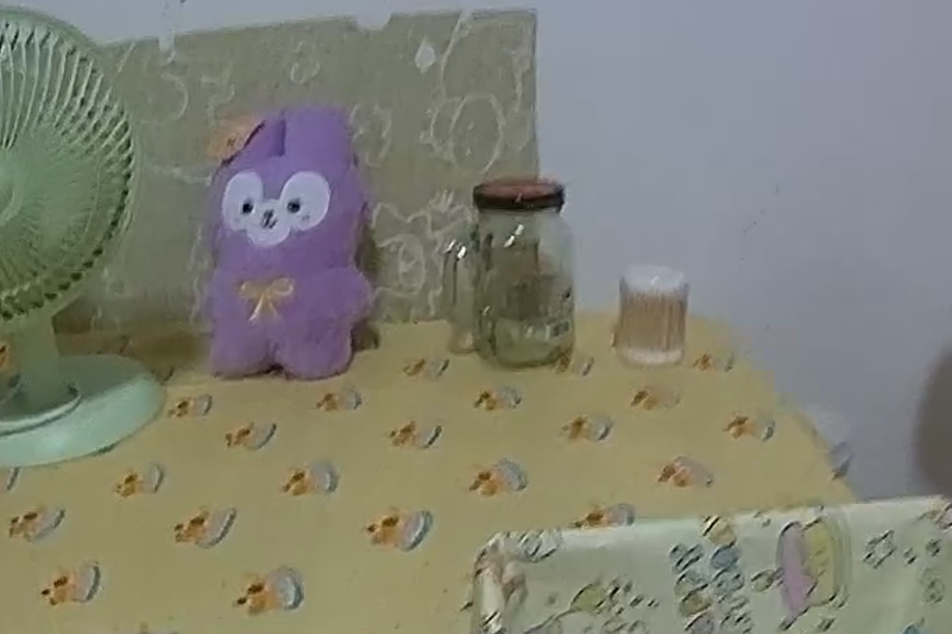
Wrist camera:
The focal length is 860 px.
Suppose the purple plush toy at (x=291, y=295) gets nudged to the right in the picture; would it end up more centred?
Yes
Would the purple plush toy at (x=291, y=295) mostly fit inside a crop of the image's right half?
No
